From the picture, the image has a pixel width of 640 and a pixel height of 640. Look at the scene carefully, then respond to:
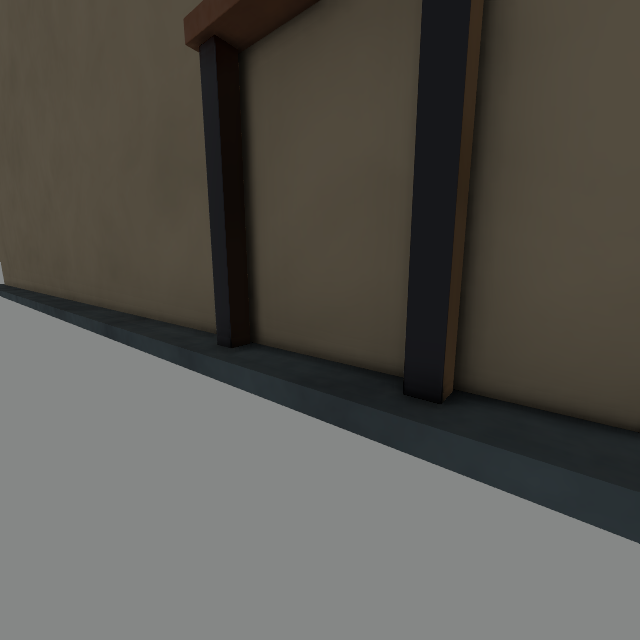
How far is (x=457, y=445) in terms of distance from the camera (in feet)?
1.234

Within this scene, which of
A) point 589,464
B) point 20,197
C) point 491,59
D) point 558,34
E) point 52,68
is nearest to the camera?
point 589,464

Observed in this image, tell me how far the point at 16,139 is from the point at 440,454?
9.867ft

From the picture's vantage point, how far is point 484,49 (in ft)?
1.373

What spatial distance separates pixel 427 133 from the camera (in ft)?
1.353

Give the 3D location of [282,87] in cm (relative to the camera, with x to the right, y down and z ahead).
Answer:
(-7.7, -47.8, 63.6)

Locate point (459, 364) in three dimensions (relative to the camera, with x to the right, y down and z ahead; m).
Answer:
(0.224, 0.071, 0.497)

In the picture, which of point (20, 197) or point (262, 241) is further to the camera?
point (20, 197)

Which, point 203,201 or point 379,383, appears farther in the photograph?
point 203,201

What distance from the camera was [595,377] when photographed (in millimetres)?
396

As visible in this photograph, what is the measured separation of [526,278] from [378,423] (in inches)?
11.30

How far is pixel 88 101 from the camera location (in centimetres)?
123.9

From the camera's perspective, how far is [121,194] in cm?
117.3

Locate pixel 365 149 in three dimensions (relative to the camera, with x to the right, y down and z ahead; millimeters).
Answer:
(80, -299, 544)

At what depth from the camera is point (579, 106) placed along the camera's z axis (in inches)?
14.54

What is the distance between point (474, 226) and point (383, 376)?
0.947ft

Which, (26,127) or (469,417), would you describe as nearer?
(469,417)

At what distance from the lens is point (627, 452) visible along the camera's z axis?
13.35 inches

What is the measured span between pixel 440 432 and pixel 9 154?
3.258m

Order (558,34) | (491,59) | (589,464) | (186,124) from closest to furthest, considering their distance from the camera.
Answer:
1. (589,464)
2. (558,34)
3. (491,59)
4. (186,124)

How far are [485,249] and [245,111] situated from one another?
61.5cm

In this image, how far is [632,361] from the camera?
372 mm

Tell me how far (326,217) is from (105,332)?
0.935m
